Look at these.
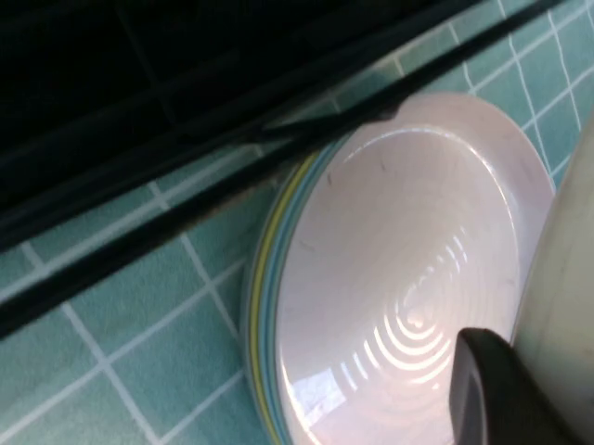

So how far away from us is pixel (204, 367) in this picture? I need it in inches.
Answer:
8.8 in.
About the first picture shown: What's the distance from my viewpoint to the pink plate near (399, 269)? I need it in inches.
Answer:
10.5 in.
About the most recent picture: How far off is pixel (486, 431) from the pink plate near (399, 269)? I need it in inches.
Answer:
7.5 in.
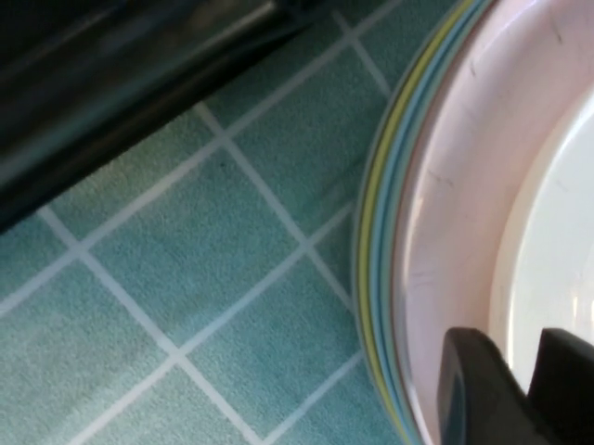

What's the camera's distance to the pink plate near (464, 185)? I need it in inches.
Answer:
6.2 in.
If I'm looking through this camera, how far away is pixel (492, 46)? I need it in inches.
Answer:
5.8 in.
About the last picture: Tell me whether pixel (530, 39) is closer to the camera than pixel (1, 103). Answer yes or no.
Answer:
No.
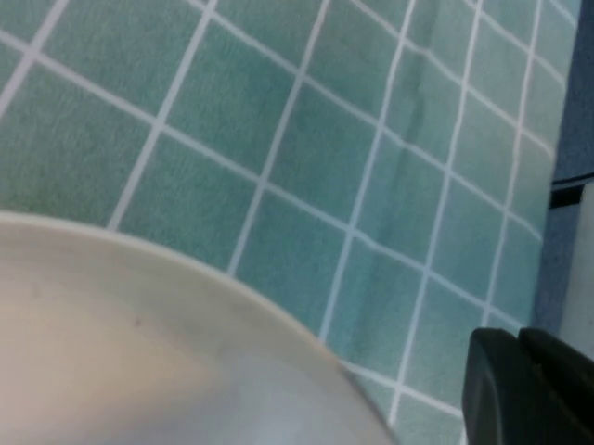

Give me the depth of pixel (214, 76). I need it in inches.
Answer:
7.5 in.
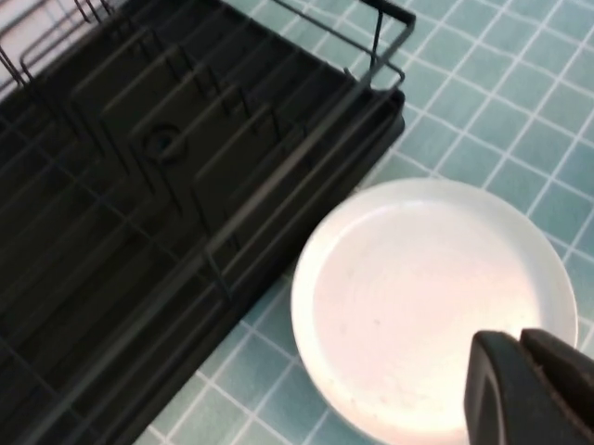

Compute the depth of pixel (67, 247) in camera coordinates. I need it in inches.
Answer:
17.9 in.
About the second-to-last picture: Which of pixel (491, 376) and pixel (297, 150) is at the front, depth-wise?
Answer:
Pixel (491, 376).
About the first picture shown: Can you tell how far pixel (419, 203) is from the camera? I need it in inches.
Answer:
10.8 in.
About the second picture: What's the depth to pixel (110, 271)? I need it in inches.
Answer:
5.8 in.
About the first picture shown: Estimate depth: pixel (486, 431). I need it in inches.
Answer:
3.1 in.
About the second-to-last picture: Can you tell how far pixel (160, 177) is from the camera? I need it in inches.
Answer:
6.8 in.
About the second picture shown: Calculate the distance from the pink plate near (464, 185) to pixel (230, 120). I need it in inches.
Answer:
2.6 in.
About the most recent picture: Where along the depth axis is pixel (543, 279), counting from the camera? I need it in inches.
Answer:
15.4 in.
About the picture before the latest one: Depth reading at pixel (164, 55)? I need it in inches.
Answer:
7.2 in.
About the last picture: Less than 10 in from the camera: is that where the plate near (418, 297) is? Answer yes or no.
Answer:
No.
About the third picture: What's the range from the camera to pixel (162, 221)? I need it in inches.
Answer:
6.7 in.
